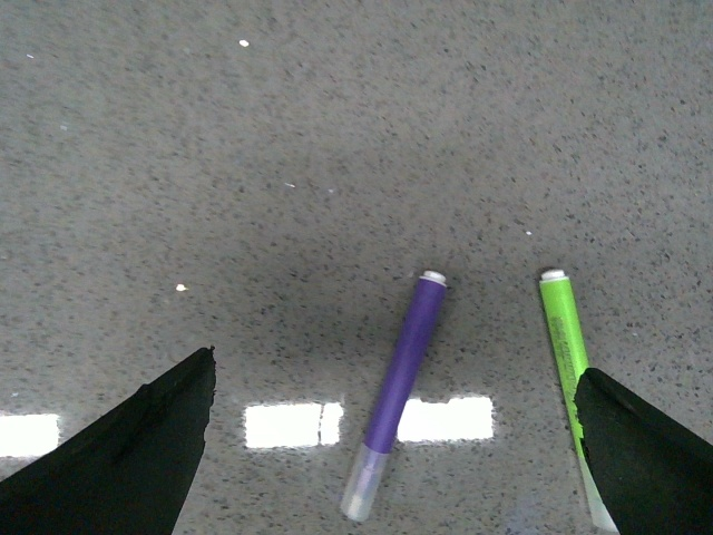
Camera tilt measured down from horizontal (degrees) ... 81°
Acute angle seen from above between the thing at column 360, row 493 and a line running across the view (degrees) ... 70°
